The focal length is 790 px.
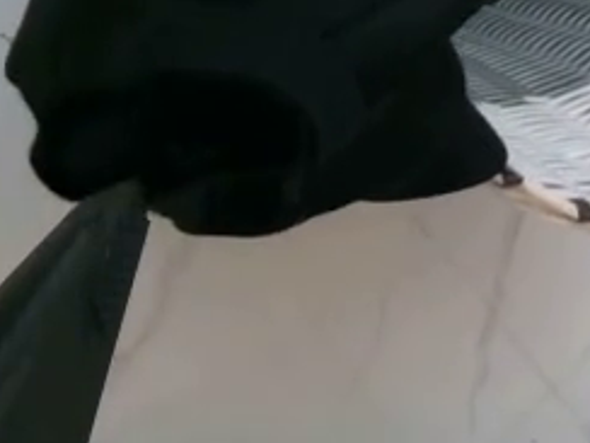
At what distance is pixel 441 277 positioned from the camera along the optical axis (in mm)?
771

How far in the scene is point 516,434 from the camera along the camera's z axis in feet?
2.990

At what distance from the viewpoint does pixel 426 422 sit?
85.5cm

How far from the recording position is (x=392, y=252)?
2.430 ft

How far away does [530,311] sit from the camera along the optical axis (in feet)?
2.731

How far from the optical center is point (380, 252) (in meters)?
0.737

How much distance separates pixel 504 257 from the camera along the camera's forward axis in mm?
787

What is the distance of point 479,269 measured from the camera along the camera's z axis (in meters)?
0.783

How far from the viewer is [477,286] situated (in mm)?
792
